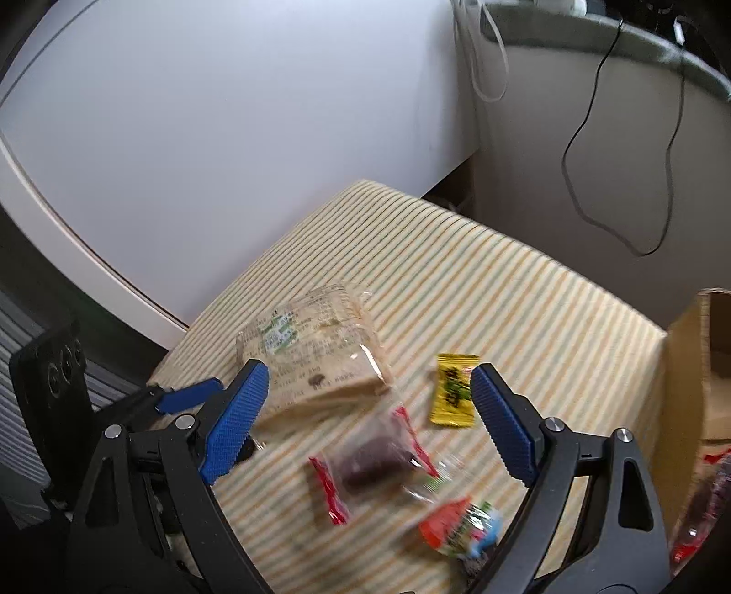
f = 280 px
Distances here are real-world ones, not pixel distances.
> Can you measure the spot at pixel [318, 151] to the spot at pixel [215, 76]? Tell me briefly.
About 16.3 centimetres.
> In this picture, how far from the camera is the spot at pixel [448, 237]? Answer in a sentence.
That's 24.2 centimetres.
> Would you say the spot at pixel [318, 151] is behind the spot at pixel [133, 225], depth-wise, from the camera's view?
yes
